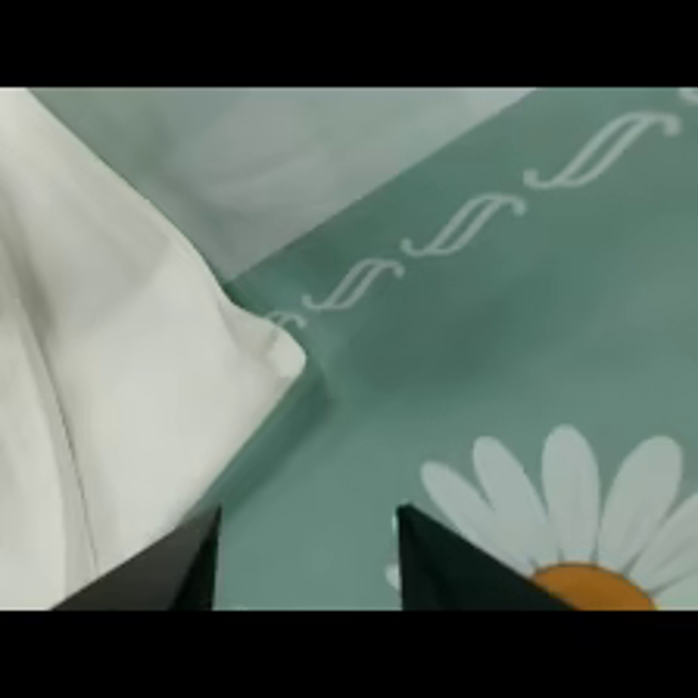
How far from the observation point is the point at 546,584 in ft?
0.724

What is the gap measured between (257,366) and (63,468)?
12.2cm

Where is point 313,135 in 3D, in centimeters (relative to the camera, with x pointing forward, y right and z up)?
(20.1, 0.3, 7.1)

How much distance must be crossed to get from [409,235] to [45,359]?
0.166 metres

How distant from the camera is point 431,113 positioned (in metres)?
0.185

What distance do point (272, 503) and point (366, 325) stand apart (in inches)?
3.18

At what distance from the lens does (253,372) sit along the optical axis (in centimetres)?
24.5

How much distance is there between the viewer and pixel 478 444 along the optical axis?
214 millimetres

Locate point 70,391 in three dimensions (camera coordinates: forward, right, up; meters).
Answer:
(0.293, -0.096, -0.001)

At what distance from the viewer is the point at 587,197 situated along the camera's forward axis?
0.175 meters

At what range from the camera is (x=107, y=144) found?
23.4cm

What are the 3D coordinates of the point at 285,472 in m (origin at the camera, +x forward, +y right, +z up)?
(0.253, -0.006, -0.030)

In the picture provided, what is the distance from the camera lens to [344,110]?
19.4 cm

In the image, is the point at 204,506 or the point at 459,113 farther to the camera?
the point at 204,506

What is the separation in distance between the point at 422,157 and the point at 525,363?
63mm

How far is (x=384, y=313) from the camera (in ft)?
0.698

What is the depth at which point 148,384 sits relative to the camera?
0.271 meters

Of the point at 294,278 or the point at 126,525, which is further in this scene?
the point at 126,525

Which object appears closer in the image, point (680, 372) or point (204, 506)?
point (680, 372)

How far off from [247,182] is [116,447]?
0.130m

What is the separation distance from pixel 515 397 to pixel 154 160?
13.4 cm
